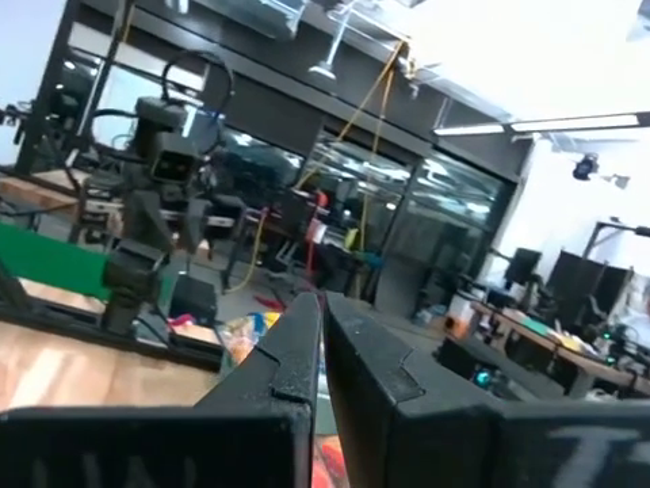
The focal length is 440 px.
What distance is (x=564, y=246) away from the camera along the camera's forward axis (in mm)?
5350

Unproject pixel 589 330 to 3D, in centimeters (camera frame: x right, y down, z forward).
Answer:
(191.8, 62.6, 338.1)

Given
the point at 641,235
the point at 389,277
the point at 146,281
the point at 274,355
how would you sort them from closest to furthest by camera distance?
the point at 274,355 → the point at 146,281 → the point at 641,235 → the point at 389,277

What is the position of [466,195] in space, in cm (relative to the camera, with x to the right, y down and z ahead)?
(171.5, -58.9, 558.5)

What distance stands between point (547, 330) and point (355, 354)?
12.168 feet

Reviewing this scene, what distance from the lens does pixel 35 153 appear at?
2.273 meters

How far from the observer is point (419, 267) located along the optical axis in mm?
5553

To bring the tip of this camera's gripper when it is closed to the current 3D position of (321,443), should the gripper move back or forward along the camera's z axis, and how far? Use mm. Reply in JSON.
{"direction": "forward", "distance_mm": 372}

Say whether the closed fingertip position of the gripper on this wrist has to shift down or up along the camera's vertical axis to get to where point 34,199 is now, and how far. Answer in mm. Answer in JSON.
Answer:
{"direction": "up", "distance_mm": 192}

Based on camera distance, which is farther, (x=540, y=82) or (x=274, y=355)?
(x=540, y=82)

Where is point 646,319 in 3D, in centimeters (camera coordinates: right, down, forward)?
(236.9, 55.6, 346.8)

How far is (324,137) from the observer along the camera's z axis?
5.051m

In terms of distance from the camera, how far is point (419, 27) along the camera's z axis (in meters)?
4.145

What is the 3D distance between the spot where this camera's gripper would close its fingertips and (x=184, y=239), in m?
0.390

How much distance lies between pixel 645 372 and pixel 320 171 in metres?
3.405

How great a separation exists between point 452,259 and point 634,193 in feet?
6.820

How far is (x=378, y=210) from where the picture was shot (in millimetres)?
5339

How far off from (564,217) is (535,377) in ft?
9.123

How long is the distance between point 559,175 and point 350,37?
300.5 cm

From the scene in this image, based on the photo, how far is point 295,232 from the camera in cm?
460.6

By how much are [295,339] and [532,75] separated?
4591mm

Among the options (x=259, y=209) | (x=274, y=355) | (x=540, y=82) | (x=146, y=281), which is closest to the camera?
(x=274, y=355)

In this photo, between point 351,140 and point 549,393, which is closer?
point 549,393

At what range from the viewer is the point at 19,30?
112.23 inches

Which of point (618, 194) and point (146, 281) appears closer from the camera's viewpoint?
point (146, 281)

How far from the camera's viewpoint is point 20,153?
2.254 m

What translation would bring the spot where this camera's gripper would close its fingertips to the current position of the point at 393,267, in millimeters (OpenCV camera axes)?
(813, 268, 5368)
